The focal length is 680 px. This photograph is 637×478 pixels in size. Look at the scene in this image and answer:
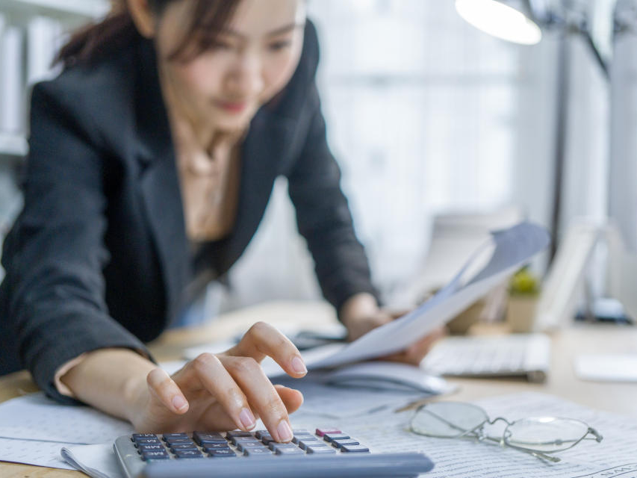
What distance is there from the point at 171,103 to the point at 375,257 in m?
1.64

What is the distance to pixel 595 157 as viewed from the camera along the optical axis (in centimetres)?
233

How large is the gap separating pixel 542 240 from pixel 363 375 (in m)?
0.25

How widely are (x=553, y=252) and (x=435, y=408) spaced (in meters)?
1.98

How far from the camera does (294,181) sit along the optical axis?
4.22ft

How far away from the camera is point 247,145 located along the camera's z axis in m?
1.13

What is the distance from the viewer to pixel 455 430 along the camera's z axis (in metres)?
0.55

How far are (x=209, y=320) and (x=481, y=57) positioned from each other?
153cm

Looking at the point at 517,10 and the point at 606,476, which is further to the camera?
the point at 517,10

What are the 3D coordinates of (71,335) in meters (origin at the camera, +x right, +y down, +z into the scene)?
(-0.23, 0.09, 0.64)

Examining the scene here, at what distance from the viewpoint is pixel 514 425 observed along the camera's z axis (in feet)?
1.76

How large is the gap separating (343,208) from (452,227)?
47 cm

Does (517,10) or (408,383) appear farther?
(517,10)

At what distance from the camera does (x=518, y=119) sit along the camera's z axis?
2460mm

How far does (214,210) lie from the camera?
1189 mm

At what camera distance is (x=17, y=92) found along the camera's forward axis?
1947mm

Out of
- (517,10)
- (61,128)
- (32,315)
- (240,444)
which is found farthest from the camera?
(517,10)

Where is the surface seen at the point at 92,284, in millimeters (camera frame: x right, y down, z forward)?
(-238, 49, 723)

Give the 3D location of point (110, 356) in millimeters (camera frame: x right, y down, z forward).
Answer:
(-192, 109, 632)

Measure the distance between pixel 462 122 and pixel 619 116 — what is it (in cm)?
167

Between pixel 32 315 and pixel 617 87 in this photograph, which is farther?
pixel 617 87

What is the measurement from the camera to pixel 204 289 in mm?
1393

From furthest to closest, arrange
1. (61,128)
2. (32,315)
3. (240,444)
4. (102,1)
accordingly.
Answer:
(102,1) → (61,128) → (32,315) → (240,444)
